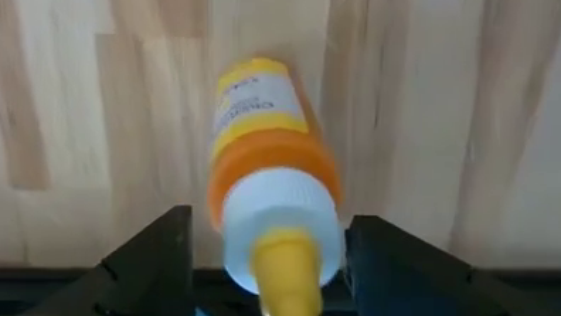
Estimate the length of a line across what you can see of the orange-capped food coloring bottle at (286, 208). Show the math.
Real size ≈ 3.1 cm
Endpoints: (210, 213), (336, 206)
Size in the image = √((336 - 210)² + (213 - 206)²) = 126 px
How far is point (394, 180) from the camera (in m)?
0.205
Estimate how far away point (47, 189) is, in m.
0.203
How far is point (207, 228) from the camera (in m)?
0.214
